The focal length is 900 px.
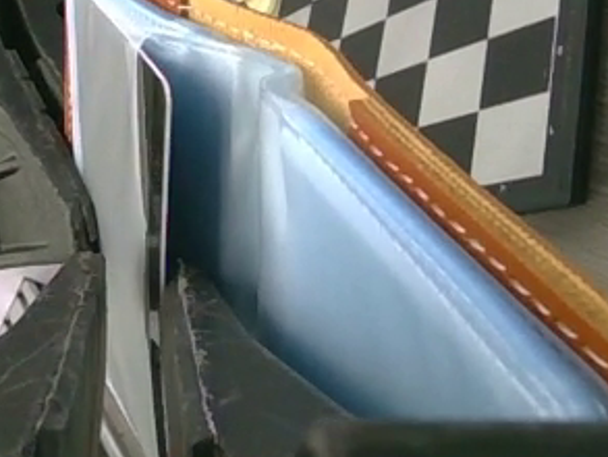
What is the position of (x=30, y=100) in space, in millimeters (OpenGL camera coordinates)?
(-63, 30, -200)

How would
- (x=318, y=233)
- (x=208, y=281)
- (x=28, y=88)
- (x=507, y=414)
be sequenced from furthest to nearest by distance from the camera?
(x=28, y=88), (x=208, y=281), (x=318, y=233), (x=507, y=414)

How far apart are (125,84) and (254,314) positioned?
4.3 centimetres

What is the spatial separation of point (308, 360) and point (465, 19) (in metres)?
0.341

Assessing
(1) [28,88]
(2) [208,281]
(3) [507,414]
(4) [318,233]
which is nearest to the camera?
(3) [507,414]

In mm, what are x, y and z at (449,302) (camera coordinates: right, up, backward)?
(14, -7, -95)

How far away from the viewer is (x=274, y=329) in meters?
0.121

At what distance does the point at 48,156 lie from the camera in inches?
7.28

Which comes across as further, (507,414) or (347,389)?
(347,389)

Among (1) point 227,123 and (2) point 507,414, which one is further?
(1) point 227,123

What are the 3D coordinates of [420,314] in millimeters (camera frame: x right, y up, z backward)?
(12, -9, -98)

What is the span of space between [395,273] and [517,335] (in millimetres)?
15

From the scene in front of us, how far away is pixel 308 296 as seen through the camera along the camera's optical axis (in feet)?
0.373

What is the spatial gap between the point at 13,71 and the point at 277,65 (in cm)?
11.1

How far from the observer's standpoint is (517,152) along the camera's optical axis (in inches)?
14.96

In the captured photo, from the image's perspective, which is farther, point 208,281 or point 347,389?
point 208,281

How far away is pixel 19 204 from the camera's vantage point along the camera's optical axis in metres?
0.204

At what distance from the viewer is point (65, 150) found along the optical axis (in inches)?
7.31

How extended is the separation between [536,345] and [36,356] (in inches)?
2.03

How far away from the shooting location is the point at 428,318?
0.097 meters

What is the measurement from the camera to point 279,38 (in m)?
0.128

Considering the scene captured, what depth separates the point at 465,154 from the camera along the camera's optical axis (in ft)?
1.316
